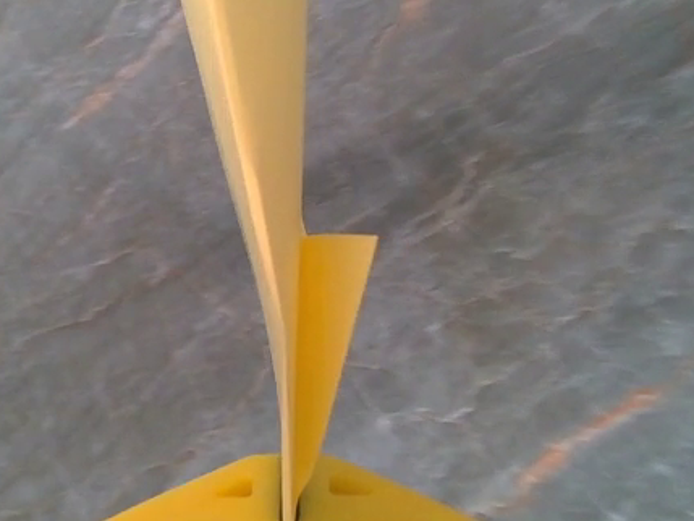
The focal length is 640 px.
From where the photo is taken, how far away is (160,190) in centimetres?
28.8

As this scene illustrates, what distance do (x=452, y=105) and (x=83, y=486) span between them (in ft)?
0.750

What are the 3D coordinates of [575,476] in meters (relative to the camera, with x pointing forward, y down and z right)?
(0.213, 0.069, 0.073)

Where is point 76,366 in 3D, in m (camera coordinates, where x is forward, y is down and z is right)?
(0.290, 0.050, -0.128)

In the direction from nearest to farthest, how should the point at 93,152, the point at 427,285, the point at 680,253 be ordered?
the point at 680,253 → the point at 427,285 → the point at 93,152

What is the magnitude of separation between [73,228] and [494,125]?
7.98 inches

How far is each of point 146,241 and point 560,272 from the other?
17.6 centimetres

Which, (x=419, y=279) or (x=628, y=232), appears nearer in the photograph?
(x=628, y=232)

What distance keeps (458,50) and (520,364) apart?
0.392ft

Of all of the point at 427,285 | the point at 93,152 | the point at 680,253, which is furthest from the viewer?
the point at 93,152

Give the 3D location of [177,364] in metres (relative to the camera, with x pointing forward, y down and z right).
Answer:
(0.271, 0.045, -0.074)

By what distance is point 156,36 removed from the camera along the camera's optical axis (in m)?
0.303

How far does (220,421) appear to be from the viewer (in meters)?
0.259

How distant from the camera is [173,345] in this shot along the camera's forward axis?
272mm

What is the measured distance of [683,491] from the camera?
20.2cm

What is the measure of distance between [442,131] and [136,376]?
16.7 centimetres

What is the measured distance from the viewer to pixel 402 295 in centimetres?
24.1

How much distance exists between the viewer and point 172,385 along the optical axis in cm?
27.0

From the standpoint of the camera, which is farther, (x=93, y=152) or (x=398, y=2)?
(x=93, y=152)

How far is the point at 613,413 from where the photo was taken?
0.695ft

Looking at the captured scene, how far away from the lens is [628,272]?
0.710 ft

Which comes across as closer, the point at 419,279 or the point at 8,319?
the point at 419,279

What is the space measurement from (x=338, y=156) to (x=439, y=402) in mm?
103
